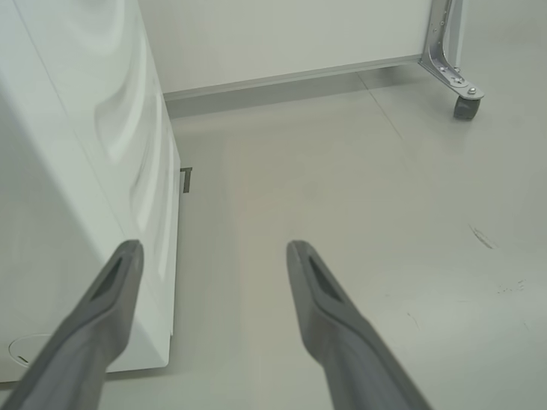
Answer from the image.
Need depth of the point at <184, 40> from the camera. About 0.780 meters.
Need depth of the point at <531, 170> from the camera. About 0.697 meters.
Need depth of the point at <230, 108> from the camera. About 0.978 meters.
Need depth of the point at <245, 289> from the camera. About 0.530 meters.
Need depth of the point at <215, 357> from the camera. About 0.448 meters.
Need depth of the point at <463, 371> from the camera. About 0.433 meters.
